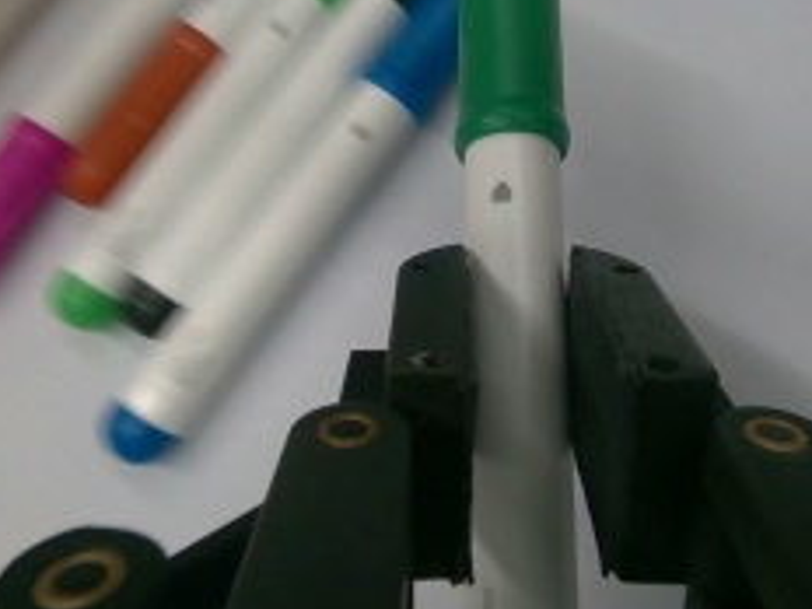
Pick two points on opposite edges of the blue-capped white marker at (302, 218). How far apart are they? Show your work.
True size ≈ 1.4 cm
Endpoints: (274, 197), (327, 237)
Apparent size = √((327 − 274)² + (237 − 197)²) = 66 px
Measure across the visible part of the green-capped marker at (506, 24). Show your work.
True size ≈ 1.5 cm
Endpoints: (463, 23), (558, 26)
Apparent size = √((558 − 463)² + (26 − 23)²) = 95 px
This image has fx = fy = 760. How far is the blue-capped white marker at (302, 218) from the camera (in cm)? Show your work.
Distance = focal length × true size ÷ apparent size = 760 × 1.4 ÷ 66 = 16.1 cm
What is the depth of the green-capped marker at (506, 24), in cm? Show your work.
Distance = focal length × true size ÷ apparent size = 760 × 1.5 ÷ 95 = 12.0 cm
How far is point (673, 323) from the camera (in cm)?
8.1
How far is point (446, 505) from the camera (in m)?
0.076
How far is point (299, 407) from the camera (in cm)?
15.6
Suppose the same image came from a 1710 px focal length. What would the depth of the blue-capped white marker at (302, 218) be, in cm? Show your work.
Distance = focal length × true size ÷ apparent size = 1710 × 1.4 ÷ 66 = 36.3 cm
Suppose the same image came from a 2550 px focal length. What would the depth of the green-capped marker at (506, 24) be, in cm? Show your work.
Distance = focal length × true size ÷ apparent size = 2550 × 1.5 ÷ 95 = 40.3 cm
